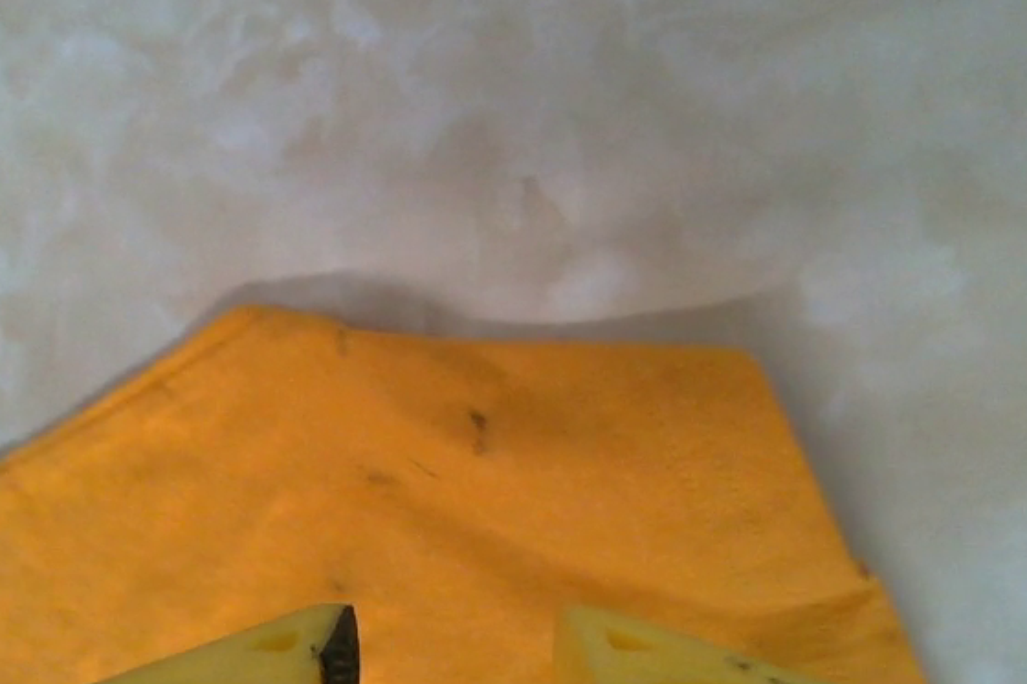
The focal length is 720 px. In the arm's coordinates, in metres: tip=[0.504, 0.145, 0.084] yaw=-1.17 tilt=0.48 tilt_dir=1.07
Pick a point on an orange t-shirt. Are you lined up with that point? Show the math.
Orange t-shirt: at (468, 507)
Going straight down, the gripper lands at: (548, 500)
Error right in the image ≈ -0.018 m
Error up in the image ≈ -0.002 m
Image right, in the arm's axes = (cos(yaw), sin(yaw)) = (cos(-1.17), sin(-1.17)) = (0.390, -0.921)
Image up, in the arm's axes = (-sin(yaw), cos(yaw)) = (0.921, 0.390)
Move = error right · image right + error up · image up = -0.018 · (0.390, -0.921) + (-0.002) · (0.921, 0.390) = (-0.009, 0.016) m
New position = tip + move = (0.504, 0.145) + (-0.009, 0.016) = (0.495, 0.161) m
Distance to move = √((-0.009)² + 0.016²) = 0.018 m
Lined up (within 0.02 m)? 0.018 < 0.02, so yes
